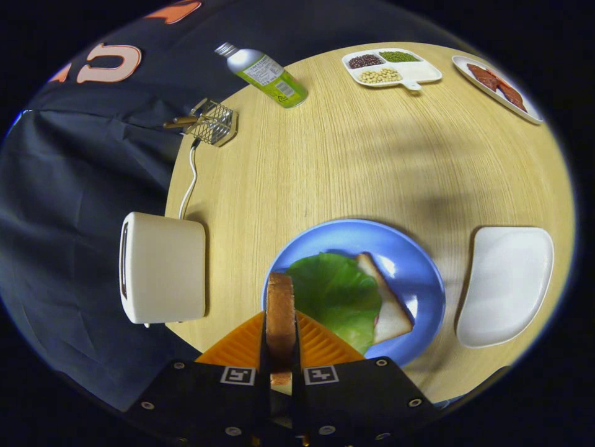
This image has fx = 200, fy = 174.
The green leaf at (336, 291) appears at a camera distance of 19 cm.
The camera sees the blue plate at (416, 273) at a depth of 17 cm.
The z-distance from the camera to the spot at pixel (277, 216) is 30 cm.
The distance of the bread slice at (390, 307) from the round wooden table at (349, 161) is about 20 cm.
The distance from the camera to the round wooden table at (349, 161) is 25 cm.
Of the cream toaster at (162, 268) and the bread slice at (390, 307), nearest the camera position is the bread slice.
